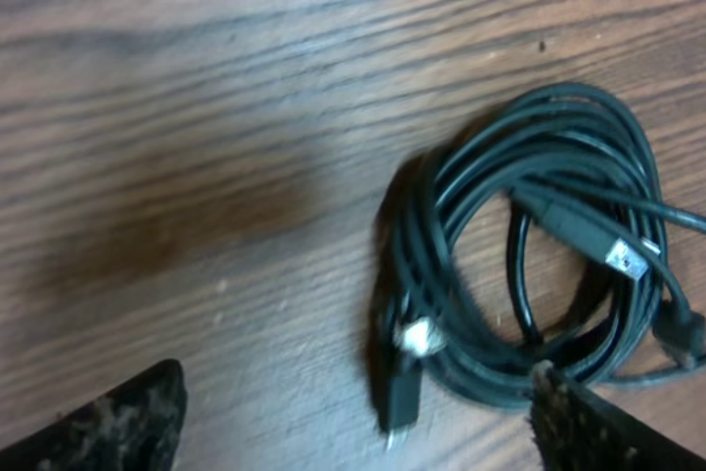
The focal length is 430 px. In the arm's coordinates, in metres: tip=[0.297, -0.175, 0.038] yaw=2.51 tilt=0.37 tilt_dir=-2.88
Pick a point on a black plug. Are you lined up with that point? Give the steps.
Black plug: at (680, 327)
Spot straight below the gripper: (329, 314)
Gap right in the image ≈ 0.122 m
Gap up in the image ≈ -0.006 m
Image right, in the arm's axes = (cos(yaw), sin(yaw)) = (cos(2.51), sin(2.51)) = (-0.807, 0.590)
Image up, in the arm's axes = (-sin(yaw), cos(yaw)) = (-0.590, -0.807)
Move = gap right × image right + gap up × image up = 0.122 × (-0.807, 0.590) + (-0.006) × (-0.590, -0.807) = (-0.095, 0.077) m
New position = tip + move = (0.297, -0.175) + (-0.095, 0.077) = (0.202, -0.098) m
Distance to move = √((-0.095)² + 0.077²) = 0.122 m
Lined up (within 0.02 m)? 0.122 ≥ 0.02, so no
